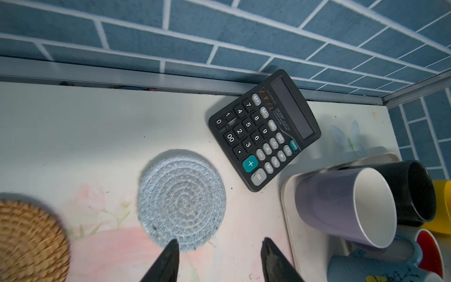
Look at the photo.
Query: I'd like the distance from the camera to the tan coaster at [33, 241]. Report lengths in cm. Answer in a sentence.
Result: Along the camera's viewing axis, the tan coaster at [33, 241] is 13.9 cm out.
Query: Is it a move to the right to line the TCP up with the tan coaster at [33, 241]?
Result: No
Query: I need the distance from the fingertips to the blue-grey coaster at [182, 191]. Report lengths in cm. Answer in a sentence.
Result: From the end effector fingertips to the blue-grey coaster at [182, 191] it is 11.2 cm.
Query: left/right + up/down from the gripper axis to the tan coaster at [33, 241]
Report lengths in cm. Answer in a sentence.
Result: The sideways and vertical offset from the gripper's axis to the tan coaster at [33, 241] is 16.4 cm left and 4.0 cm down.
